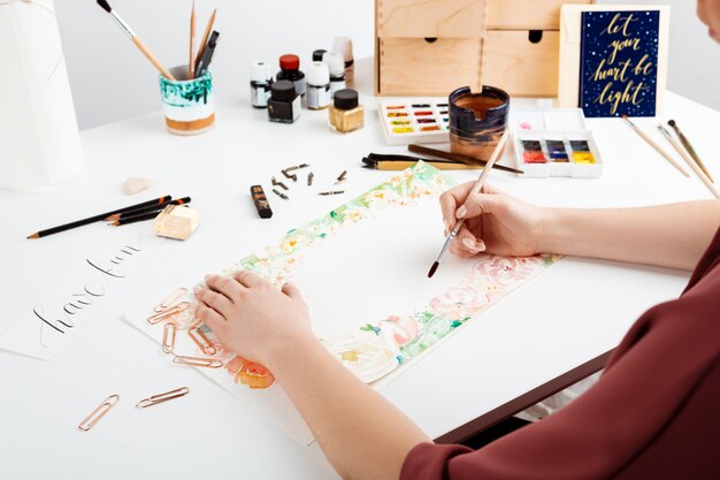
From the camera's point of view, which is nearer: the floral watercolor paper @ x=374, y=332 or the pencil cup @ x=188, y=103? That would be the floral watercolor paper.
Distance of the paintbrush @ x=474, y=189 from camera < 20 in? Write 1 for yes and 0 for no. 0
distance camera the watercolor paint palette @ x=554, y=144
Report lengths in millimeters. 1377 mm or so.
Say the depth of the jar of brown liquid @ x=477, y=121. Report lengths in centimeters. I'd estimate 133.7 cm.
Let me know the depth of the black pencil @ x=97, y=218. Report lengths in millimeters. Roughly 1267 mm from the viewpoint.
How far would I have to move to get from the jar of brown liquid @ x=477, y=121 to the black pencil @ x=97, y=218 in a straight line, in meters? 0.428 m
